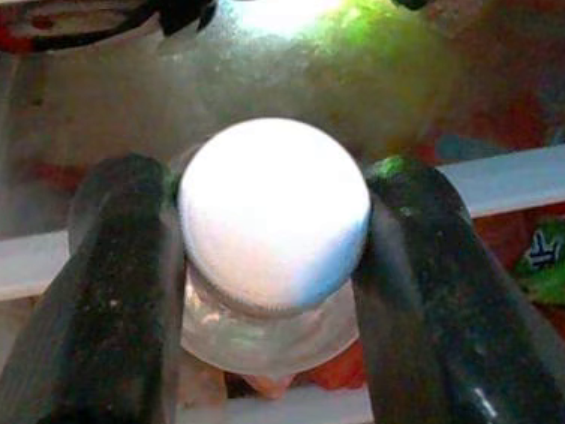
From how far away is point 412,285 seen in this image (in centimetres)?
7.2

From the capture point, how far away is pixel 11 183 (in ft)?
1.22

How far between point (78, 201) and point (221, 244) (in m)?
0.02

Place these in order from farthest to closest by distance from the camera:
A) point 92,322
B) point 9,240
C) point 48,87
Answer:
point 48,87 > point 9,240 > point 92,322

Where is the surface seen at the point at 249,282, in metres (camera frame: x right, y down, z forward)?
(-0.005, 0.010, 0.088)

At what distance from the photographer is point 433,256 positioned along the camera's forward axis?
74 mm

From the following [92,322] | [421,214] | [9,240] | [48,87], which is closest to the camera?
[92,322]

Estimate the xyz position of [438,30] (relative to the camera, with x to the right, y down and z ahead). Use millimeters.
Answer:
(119, -140, 468)

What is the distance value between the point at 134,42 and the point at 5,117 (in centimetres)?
12.6

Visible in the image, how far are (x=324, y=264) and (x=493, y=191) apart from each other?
0.886 feet

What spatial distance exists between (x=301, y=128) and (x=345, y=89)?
392mm

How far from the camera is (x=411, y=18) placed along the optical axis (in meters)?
0.50

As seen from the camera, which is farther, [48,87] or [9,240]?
[48,87]

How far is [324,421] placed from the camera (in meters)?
0.48

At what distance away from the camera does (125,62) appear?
46.9cm

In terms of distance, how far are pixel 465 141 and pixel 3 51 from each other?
353 mm

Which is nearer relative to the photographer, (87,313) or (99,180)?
(87,313)

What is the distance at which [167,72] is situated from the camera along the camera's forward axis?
47.3 cm

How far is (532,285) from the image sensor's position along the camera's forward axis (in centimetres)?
43.5

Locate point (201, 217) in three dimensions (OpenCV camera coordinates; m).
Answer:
(-0.012, 0.001, 0.089)

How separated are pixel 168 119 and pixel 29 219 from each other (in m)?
0.14

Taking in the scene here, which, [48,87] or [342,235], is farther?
[48,87]

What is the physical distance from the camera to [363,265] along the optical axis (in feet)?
0.30
